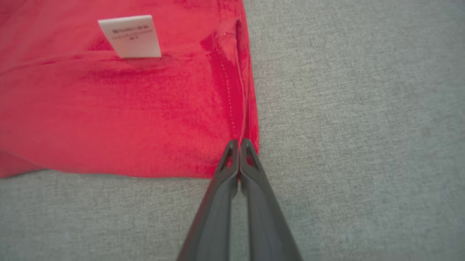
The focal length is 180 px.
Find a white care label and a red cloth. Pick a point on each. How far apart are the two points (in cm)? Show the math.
White care label: pixel (129, 33), depth ≈ 10.1 cm
Red cloth: pixel (105, 113), depth ≈ 12.0 cm
Gap across the image ≈ 5.2 cm
Depth gap = 12.0 - 10.1 = 1.9 cm
Straight-line distance = √(gap across the image² + depth gap²) = √(5.2² + 1.9²) = 5.5 cm
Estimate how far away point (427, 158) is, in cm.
10.4
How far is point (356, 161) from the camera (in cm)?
10.7
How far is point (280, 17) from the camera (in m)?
0.142
